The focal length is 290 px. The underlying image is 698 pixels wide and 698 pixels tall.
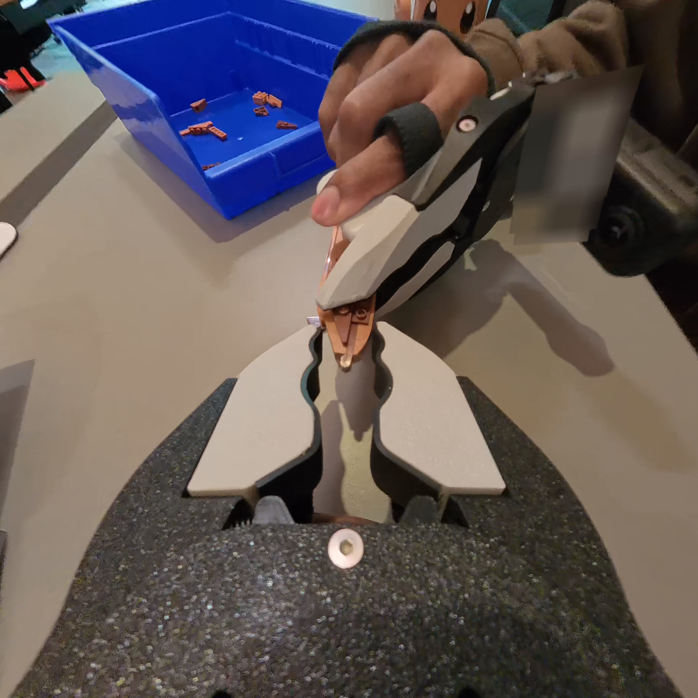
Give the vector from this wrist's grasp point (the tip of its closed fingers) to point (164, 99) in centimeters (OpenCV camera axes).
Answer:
(-24.7, -32.4, 24.8)

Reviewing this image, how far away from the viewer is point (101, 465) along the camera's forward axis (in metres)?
0.172

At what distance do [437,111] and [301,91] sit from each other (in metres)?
0.337

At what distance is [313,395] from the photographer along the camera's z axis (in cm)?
10.7

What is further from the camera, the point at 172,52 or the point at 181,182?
the point at 172,52

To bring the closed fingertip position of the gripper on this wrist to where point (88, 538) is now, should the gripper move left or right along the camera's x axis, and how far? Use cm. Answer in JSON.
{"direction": "left", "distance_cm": 13.5}

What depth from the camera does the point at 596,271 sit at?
23.6cm

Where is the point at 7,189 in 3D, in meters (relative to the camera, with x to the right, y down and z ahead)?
(-0.388, -0.181, 0.332)

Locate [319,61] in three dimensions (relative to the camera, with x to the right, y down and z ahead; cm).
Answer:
(-3.3, -31.9, 32.6)

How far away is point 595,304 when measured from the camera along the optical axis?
21.9cm

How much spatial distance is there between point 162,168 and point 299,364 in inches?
15.12

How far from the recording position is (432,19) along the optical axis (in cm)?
27.1

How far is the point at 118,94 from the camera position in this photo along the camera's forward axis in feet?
0.889

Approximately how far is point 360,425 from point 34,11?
9.170 feet

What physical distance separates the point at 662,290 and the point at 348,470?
11.21 inches

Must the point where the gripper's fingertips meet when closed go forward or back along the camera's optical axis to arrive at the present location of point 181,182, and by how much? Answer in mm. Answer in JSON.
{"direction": "forward", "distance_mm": 182}

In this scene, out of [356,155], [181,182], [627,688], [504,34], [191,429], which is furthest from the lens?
[181,182]

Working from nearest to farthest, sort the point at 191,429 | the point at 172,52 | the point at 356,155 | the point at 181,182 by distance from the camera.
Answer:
the point at 191,429 → the point at 356,155 → the point at 181,182 → the point at 172,52

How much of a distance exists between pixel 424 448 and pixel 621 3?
0.336 m

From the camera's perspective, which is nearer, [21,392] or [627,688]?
[627,688]

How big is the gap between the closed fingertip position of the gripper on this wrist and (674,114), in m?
0.316

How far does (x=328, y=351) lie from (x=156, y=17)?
469 millimetres

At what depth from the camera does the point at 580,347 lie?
20.1 cm

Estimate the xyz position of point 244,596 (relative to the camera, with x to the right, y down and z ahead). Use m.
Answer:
(-0.016, 0.037, 0.044)

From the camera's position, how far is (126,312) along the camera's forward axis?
0.233 meters

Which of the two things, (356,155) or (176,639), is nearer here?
(176,639)

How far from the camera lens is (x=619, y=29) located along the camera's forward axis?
20.0cm
